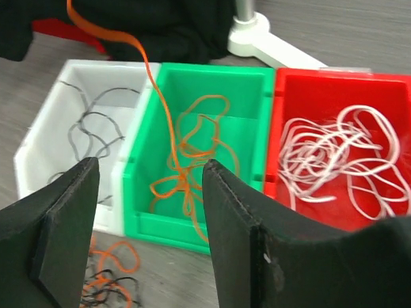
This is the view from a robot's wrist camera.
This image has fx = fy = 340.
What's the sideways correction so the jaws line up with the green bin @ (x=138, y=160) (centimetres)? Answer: 1.1 cm to the left
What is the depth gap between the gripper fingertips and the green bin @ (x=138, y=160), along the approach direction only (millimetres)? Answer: 96 mm
